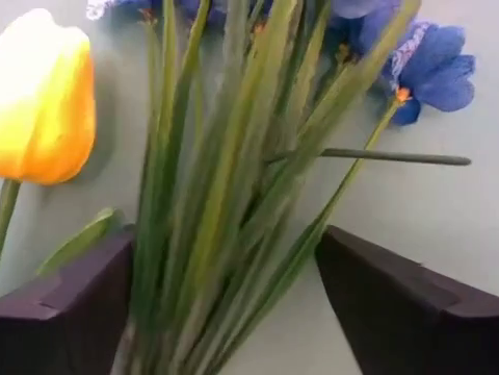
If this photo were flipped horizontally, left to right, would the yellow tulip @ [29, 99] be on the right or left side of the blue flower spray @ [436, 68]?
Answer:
Right.
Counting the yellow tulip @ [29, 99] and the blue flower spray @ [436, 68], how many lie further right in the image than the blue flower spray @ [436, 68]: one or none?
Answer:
None.
